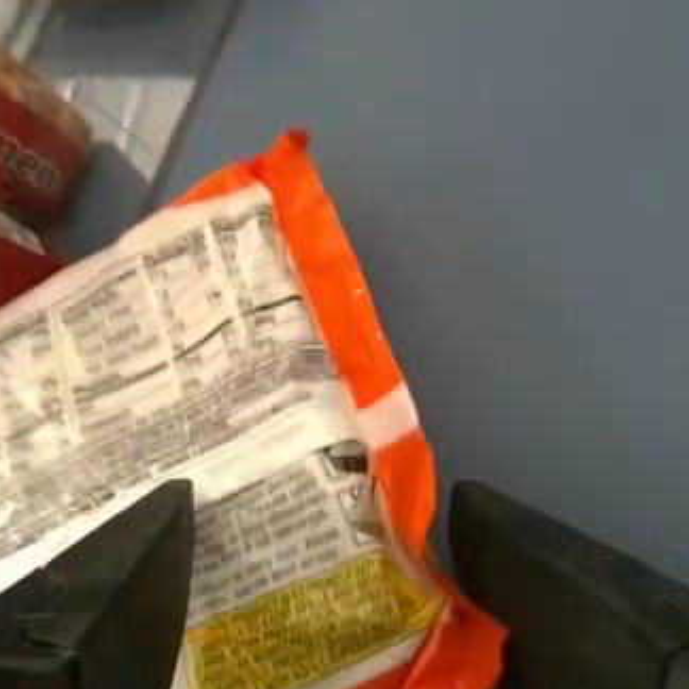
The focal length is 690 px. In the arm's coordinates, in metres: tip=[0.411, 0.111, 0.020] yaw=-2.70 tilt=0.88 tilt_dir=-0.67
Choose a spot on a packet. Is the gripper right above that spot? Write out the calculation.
Packet: pixel (186, 362)
Where the gripper would land: (324, 509)
Offset right in the image ≈ -0.019 m
Offset up in the image ≈ 0.025 m
Image right, in the arm's axes = (cos(yaw), sin(yaw)) = (cos(-2.70), sin(-2.70)) = (-0.904, -0.427)
Image up, in the arm's axes = (-sin(yaw), cos(yaw)) = (0.427, -0.904)
Move = offset right · image right + offset up · image up = -0.019 · (-0.904, -0.427) + 0.025 · (0.427, -0.904) = (0.028, -0.014) m
Goal = tip + move = (0.411, 0.111) + (0.028, -0.014) = (0.439, 0.097) m
Distance to move = √(0.028² + (-0.014)²) = 0.031 m
Lined up (within 0.02 m)? 0.031 ≥ 0.02, so no
